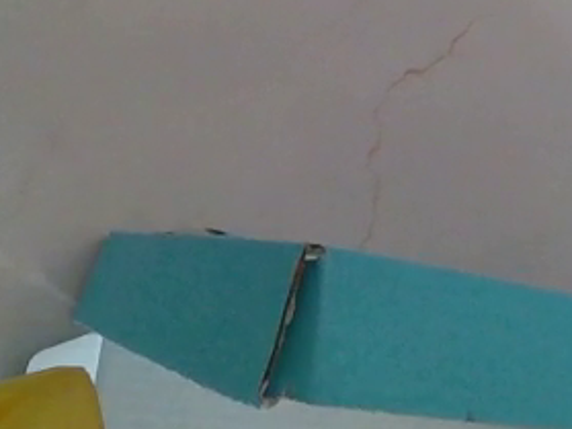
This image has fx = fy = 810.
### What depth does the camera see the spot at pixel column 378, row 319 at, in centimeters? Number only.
14.4

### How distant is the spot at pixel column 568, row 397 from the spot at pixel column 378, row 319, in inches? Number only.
1.8

